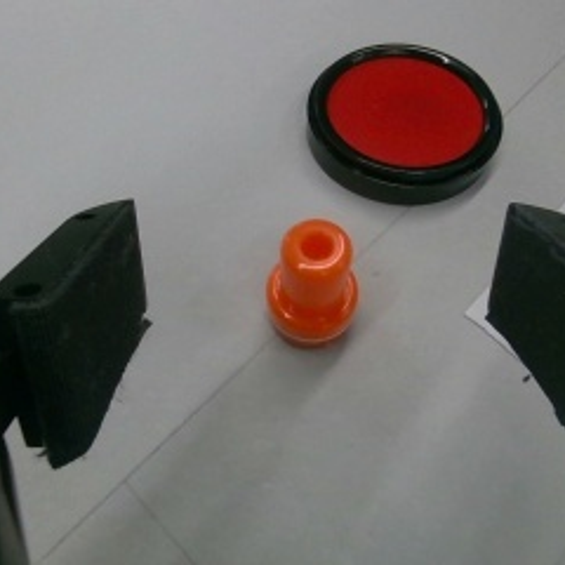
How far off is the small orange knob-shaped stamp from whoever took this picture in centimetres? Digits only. 12.6
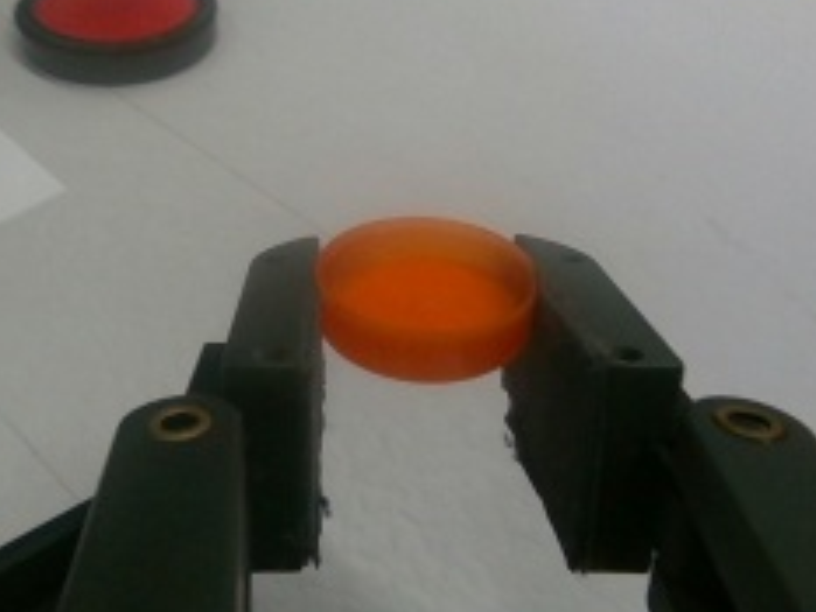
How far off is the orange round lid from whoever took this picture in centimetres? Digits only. 8.5
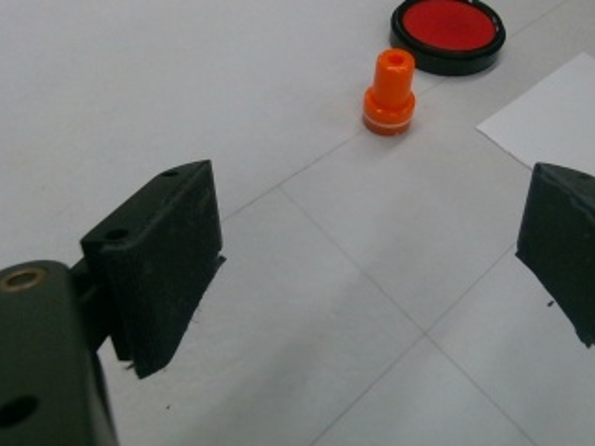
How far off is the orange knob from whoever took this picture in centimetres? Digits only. 19.0
